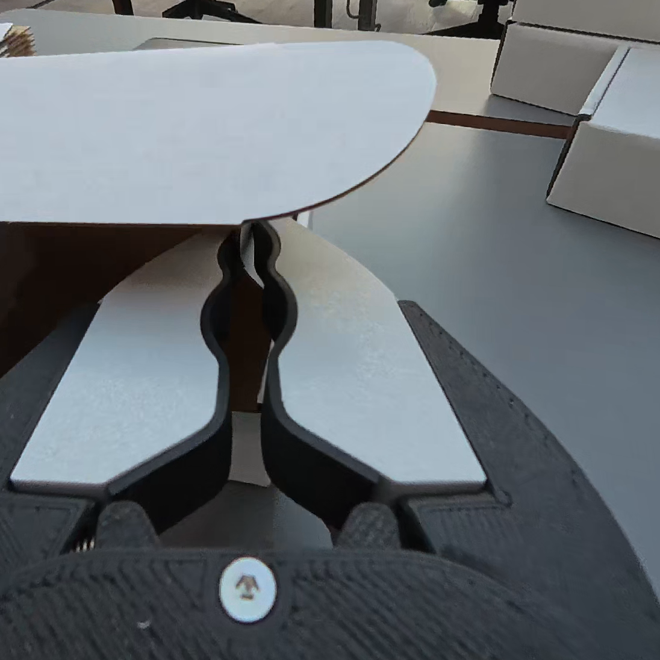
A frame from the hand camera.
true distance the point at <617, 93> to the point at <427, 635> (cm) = 30
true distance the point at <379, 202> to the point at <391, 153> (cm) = 21
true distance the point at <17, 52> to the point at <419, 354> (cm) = 52
